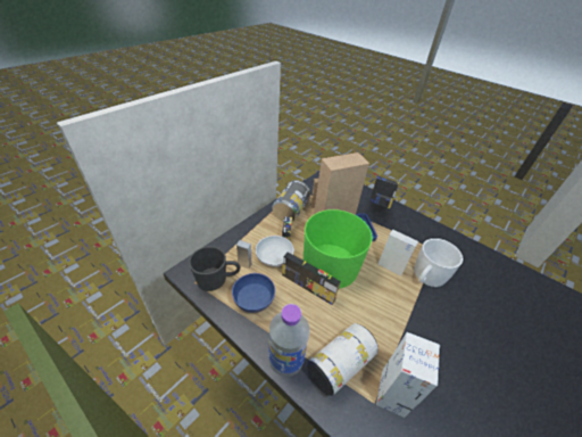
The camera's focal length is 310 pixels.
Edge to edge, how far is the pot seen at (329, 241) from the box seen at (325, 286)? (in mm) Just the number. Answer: 8
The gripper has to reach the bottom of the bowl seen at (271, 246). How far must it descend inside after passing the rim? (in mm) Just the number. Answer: 22
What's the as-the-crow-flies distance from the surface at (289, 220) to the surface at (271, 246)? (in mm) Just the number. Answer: 86
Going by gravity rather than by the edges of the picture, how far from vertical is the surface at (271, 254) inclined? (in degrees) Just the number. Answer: 90
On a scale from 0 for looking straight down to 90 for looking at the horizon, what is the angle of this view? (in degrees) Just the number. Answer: 47
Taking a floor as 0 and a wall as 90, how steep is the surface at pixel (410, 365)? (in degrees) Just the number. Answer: 0
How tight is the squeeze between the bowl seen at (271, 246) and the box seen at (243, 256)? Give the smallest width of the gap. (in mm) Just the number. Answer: 12
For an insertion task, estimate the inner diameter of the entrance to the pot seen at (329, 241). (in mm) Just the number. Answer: 143
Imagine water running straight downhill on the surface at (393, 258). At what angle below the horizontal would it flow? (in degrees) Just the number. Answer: 90
